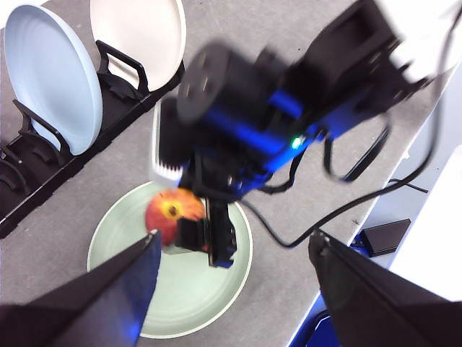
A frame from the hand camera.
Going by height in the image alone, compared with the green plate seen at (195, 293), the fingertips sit higher.
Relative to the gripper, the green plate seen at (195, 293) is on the left.
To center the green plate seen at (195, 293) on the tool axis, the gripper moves 49 mm left and 200 mm down.
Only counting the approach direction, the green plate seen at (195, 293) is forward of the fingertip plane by 204 mm.
